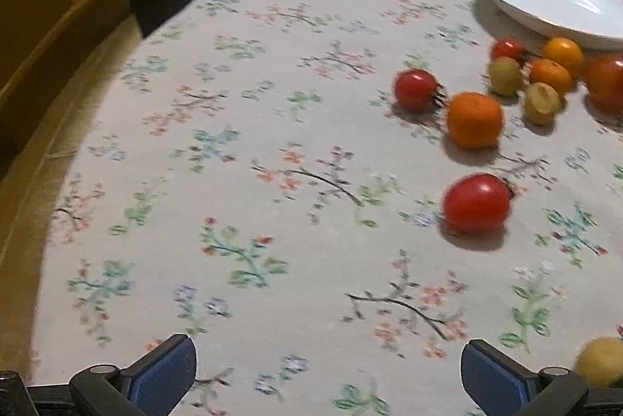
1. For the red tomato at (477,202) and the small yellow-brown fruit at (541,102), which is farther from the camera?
small yellow-brown fruit
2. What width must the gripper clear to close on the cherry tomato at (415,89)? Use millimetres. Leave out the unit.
27
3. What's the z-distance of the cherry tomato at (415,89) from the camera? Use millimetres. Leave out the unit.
269
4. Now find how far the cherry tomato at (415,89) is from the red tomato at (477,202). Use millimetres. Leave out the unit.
95
